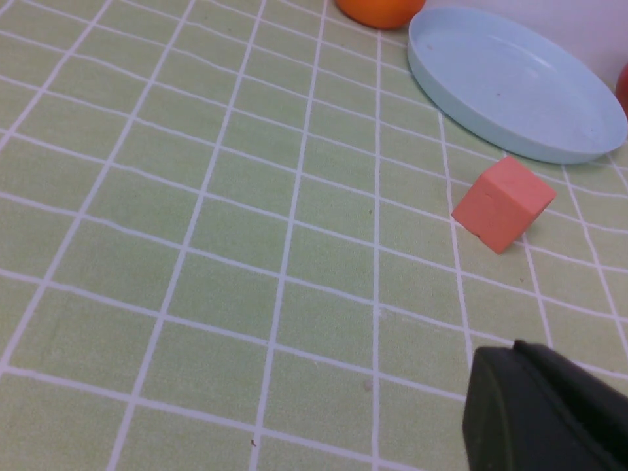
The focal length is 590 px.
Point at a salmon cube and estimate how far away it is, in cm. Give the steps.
Pixel: (504, 203)
Edges: (476, 236), (530, 170)
Size in pixels = sqrt((530 - 476)^2 + (236 - 170)^2) = 85 px
Actual size ≈ 4.4 cm
Depth = focal length * actual size / size in pixels = 590 * 4.4 / 85 = 30.5 cm
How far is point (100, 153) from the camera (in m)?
0.28
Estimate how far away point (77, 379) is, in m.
0.21
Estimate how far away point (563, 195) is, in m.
0.38
